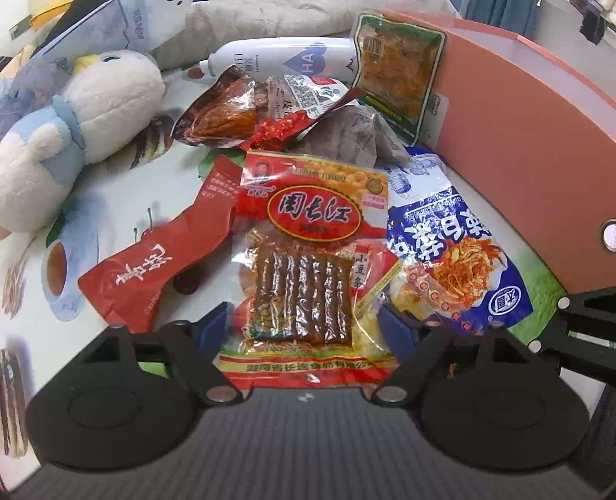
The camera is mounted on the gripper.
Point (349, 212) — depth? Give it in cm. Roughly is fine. 17
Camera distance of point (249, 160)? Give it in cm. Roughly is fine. 17
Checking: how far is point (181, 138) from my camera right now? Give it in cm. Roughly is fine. 21
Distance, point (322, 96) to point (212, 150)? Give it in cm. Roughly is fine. 12
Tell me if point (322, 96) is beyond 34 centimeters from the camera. no
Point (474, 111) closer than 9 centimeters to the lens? no
